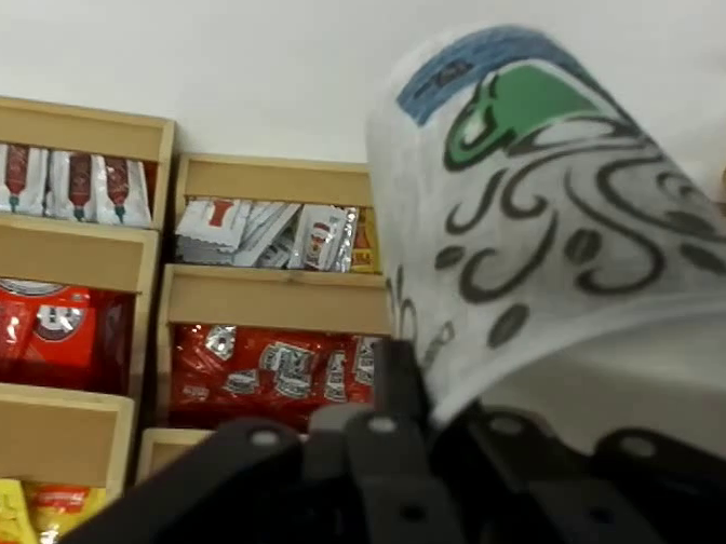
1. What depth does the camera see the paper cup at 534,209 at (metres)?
0.148 metres, roughly.
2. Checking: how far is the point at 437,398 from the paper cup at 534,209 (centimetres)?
3.8 centimetres
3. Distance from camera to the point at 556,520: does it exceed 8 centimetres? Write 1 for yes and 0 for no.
1
